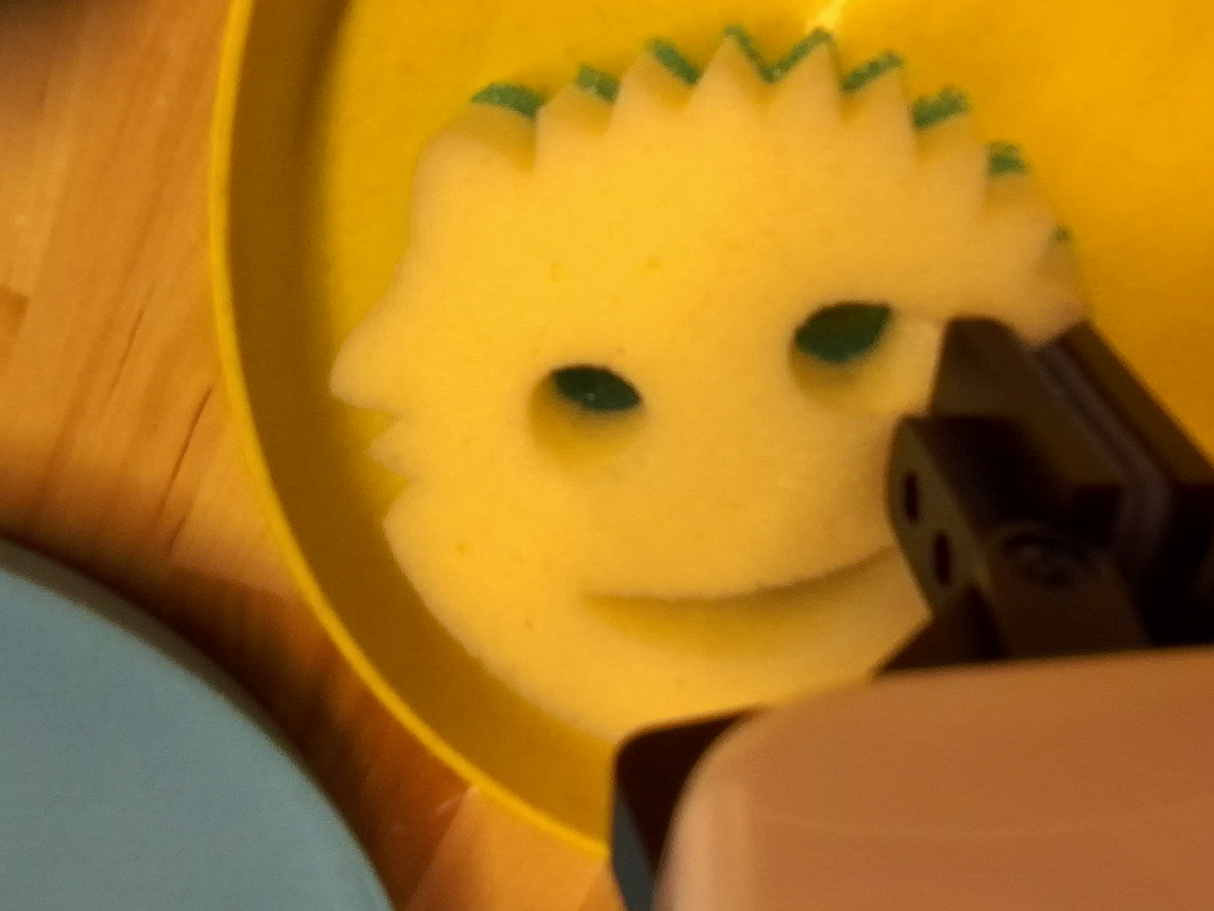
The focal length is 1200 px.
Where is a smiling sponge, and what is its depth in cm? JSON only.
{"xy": [710, 239], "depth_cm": 14.7}
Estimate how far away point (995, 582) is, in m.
0.108
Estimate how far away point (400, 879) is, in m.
0.251
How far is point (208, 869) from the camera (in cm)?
23.9
